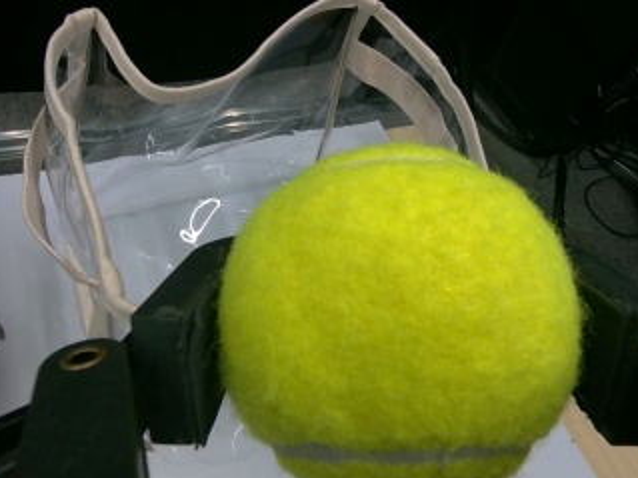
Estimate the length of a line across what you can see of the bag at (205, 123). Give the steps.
Real size ≈ 24.1 cm
Opposite edges: (24, 207), (408, 29)
Apparent size = √((408 − 24)² + (207 − 29)²) = 423 px
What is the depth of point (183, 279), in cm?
7.8
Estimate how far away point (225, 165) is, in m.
0.443
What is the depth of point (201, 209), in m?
0.418
